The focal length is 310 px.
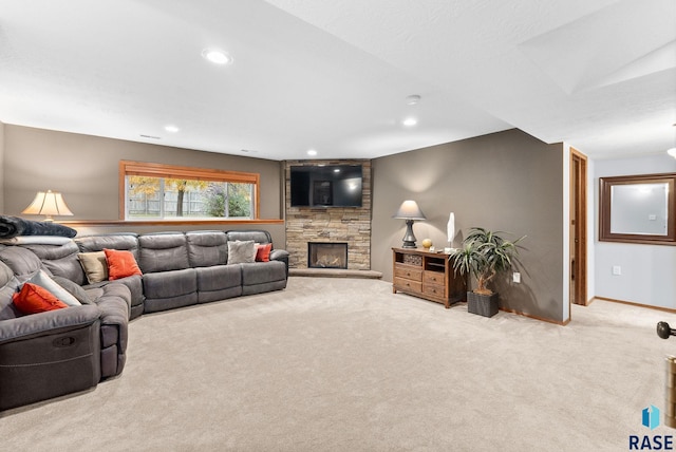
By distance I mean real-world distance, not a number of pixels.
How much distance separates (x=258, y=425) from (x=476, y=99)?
2.60 meters

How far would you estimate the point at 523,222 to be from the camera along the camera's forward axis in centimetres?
379

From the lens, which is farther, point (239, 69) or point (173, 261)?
point (173, 261)

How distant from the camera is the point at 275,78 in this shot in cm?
248

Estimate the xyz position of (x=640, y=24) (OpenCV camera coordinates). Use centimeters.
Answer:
(157, -104, 158)

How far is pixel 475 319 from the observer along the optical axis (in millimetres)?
3617

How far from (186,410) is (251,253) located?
3189 millimetres

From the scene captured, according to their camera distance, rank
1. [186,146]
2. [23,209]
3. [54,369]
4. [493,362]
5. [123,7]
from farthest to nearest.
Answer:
[186,146], [23,209], [493,362], [54,369], [123,7]

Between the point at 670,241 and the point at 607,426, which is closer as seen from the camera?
the point at 607,426

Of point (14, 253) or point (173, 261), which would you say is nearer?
point (14, 253)

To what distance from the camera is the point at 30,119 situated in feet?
11.9

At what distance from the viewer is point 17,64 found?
2.28 m

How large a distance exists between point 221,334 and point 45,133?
3.64m

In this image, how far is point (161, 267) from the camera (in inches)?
173

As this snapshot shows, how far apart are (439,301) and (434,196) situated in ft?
5.45

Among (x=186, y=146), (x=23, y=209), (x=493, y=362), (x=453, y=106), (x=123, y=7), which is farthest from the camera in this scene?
(x=186, y=146)

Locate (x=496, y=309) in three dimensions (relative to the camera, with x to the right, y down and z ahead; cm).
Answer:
(200, 105, 384)

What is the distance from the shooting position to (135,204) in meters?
4.82

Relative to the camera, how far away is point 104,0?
1591mm

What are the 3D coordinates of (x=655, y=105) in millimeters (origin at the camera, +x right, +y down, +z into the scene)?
(2386, -909, 2299)

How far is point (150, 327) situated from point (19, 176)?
273 centimetres

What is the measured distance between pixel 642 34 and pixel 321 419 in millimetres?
2804

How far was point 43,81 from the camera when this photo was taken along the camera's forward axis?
256 centimetres
